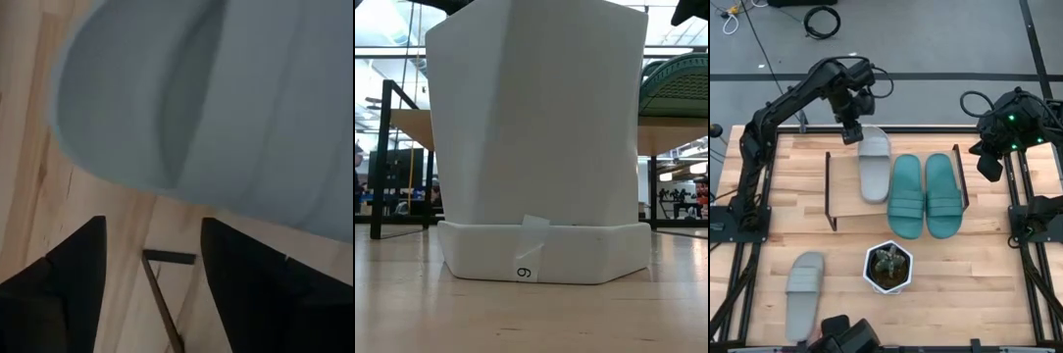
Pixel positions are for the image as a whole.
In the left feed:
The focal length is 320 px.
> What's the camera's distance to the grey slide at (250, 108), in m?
0.114 m
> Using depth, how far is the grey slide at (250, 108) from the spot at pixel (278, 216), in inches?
1.8 in
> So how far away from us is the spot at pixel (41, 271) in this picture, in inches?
2.5 in
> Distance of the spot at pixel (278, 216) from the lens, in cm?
13.2 cm
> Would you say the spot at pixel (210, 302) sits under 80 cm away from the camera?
yep
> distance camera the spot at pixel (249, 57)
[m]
0.111 m
